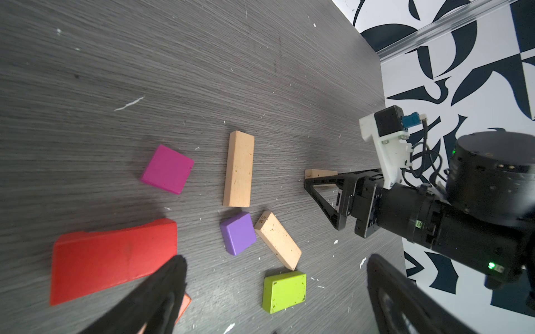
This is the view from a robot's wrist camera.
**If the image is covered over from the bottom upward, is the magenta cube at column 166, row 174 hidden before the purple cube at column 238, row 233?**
No.

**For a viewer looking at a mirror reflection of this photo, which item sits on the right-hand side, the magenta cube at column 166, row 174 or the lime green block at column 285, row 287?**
The magenta cube.

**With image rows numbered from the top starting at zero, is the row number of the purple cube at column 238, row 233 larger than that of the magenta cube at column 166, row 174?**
Yes.

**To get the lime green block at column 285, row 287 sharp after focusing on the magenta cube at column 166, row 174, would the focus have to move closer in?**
No.

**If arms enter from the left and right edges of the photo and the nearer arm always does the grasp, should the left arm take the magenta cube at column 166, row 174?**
Yes.

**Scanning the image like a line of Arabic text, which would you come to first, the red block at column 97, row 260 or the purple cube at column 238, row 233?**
The purple cube.

